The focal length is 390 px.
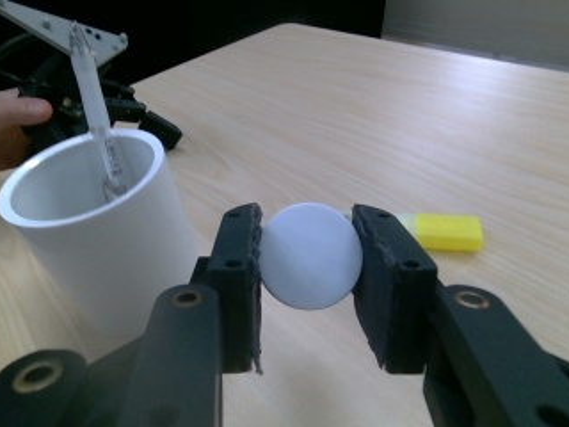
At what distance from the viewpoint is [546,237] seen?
0.256 meters

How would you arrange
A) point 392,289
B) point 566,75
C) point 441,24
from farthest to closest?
point 441,24
point 566,75
point 392,289

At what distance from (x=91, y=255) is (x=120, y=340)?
2.95 inches

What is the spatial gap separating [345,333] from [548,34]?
169.3 cm

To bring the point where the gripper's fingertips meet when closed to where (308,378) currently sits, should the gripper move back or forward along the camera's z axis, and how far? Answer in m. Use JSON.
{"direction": "forward", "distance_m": 0.089}

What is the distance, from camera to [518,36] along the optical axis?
58.80 inches

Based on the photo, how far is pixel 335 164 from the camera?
0.344 m

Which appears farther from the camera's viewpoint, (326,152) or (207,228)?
(326,152)

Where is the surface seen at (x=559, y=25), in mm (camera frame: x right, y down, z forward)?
(978, -669, 1401)

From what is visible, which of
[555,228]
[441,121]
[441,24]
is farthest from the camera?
[441,24]

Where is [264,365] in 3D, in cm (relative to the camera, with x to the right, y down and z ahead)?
(-1.1, 8.2, 20.9)

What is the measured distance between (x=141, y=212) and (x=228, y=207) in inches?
5.27

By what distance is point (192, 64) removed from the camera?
57.8 cm

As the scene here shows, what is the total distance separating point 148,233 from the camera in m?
0.193

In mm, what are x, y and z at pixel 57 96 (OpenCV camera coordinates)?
(-175, -90, 290)

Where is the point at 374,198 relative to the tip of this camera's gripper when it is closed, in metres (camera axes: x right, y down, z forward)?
(0.065, -0.018, 0.192)

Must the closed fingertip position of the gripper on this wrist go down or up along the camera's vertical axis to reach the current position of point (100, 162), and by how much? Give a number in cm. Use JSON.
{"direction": "up", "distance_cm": 3.8}

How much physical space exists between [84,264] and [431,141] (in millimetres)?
300

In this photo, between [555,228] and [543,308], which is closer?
[543,308]

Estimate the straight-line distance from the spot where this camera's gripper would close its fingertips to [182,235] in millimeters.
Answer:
128

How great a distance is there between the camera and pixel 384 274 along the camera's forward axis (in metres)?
0.078

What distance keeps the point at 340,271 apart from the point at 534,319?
174 millimetres

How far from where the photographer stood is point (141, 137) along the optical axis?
0.218m

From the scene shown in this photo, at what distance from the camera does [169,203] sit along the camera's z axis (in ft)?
0.668

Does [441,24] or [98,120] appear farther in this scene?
[441,24]

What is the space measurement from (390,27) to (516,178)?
67.95 inches

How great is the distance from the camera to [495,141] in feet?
1.131
